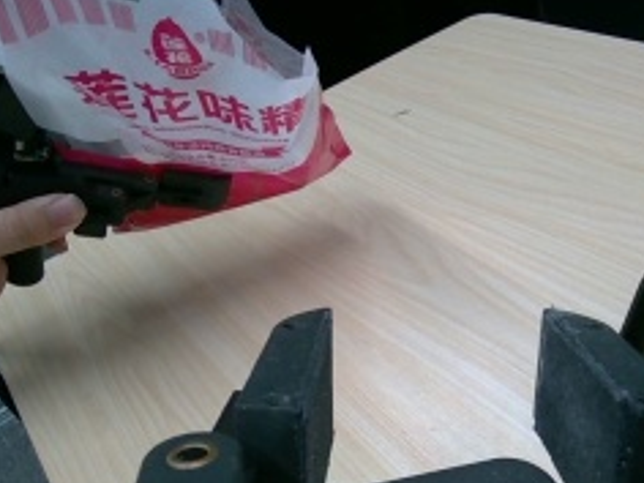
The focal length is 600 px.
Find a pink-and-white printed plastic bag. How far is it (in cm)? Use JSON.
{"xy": [151, 75], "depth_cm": 26.0}
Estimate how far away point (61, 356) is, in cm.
38.9
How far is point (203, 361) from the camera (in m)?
0.36
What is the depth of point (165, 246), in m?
0.46
